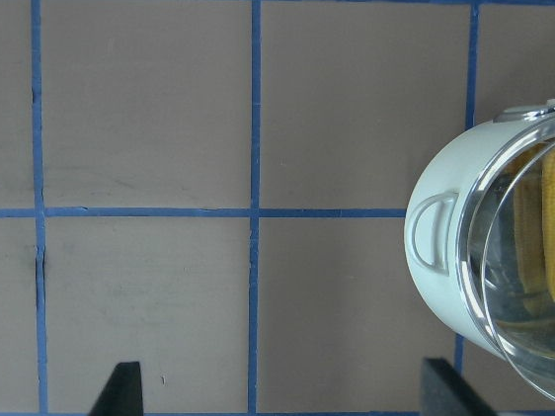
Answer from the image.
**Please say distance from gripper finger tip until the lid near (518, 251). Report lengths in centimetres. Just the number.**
43

